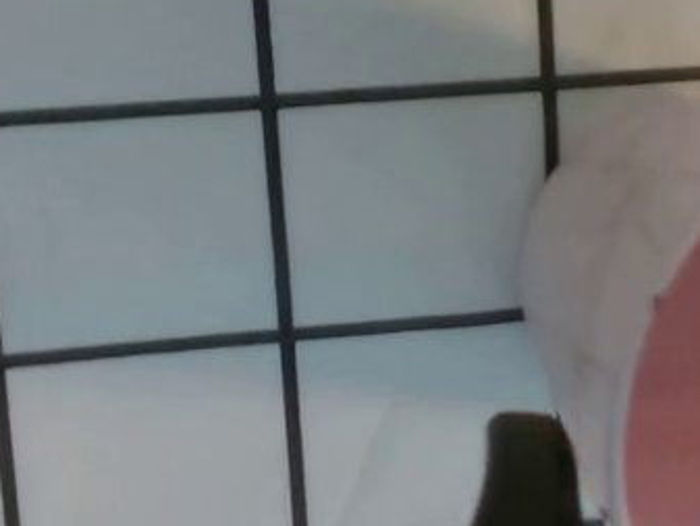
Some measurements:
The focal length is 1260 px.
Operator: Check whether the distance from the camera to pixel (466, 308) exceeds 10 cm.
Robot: yes
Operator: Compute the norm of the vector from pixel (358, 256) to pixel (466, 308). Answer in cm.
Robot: 2.3
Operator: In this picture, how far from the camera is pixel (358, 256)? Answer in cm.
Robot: 23.9
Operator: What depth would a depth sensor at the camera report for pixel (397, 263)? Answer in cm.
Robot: 24.0
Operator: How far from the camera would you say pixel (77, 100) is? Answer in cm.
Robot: 23.0
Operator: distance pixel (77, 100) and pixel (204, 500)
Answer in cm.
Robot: 7.8
